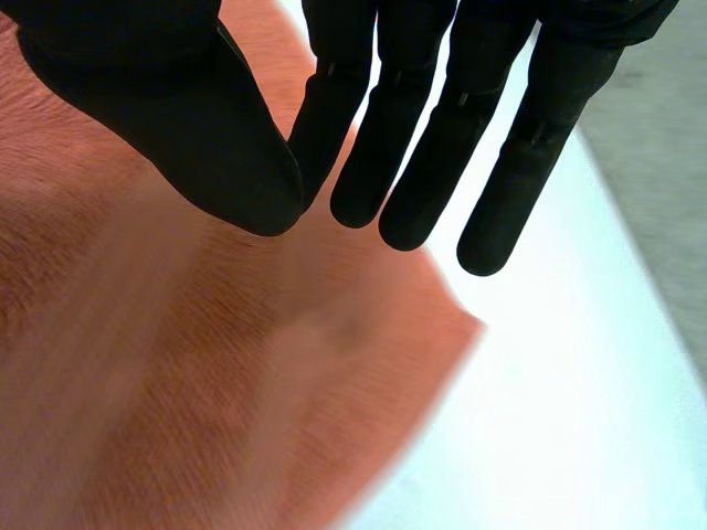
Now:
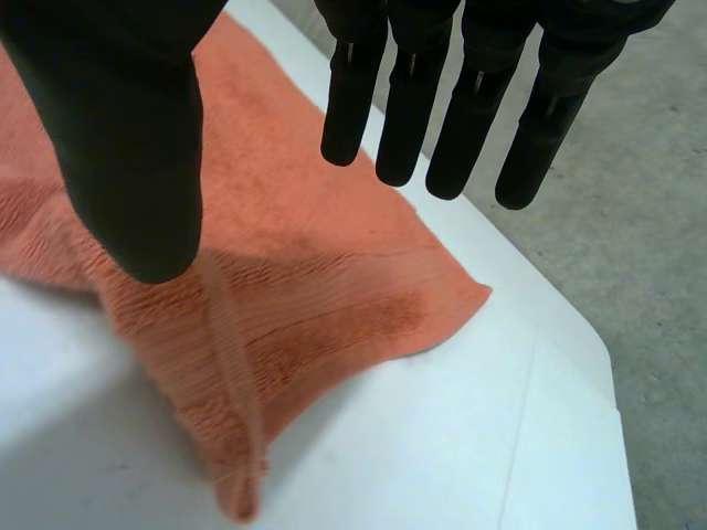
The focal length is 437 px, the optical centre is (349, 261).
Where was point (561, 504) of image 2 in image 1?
out of view
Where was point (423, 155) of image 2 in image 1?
[589, 154]
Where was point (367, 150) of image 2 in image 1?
hidden
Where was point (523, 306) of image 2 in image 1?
[646, 364]
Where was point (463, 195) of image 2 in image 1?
[618, 214]
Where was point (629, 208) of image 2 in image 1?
out of view
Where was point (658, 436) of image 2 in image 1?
out of view
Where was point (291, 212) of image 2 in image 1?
hidden
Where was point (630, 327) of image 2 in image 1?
out of view
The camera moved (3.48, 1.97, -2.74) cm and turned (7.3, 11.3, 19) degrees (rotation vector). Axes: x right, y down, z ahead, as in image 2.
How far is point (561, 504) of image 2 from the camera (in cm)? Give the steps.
Same point in image 1: out of view, so can't triangulate
Depth by eye ≈ 30.0 cm
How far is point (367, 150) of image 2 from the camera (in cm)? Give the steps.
Same point in image 1: hidden, so can't triangulate
Depth by eye ≈ 50.5 cm
